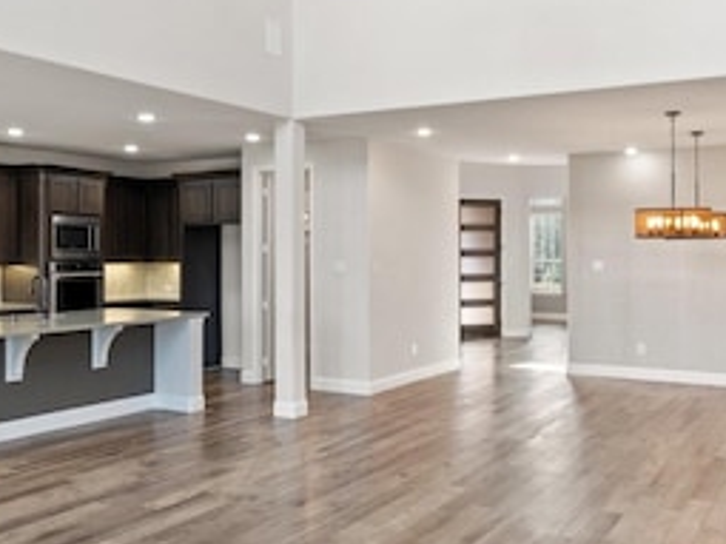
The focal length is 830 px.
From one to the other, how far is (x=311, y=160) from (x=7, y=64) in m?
4.06

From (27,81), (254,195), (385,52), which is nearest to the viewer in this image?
(27,81)

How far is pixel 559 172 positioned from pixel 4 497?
10355 mm

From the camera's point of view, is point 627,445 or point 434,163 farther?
point 434,163

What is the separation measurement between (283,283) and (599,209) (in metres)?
4.02

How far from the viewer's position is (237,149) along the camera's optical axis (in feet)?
31.3

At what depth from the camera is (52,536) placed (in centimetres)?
416

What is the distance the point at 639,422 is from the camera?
6826mm

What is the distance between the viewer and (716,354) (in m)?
8.68

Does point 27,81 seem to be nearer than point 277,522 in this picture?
No

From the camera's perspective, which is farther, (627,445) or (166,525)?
(627,445)

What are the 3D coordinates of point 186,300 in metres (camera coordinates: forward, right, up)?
(10.57, -2.23, -0.35)

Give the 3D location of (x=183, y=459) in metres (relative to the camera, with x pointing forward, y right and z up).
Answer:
(5.69, -1.21, -1.26)

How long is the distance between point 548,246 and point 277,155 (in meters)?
9.30

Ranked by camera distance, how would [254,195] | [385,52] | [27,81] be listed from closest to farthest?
[27,81] < [385,52] < [254,195]

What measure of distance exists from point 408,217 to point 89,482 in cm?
492

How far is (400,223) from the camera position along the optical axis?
8.95 metres

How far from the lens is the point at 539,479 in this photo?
16.9 feet

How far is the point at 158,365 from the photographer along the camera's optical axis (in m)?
7.59

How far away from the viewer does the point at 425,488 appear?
197 inches

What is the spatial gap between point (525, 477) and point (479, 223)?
833cm

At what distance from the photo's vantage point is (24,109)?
6742 mm

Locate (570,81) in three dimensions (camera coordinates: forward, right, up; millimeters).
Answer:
(5855, 1480, 1361)
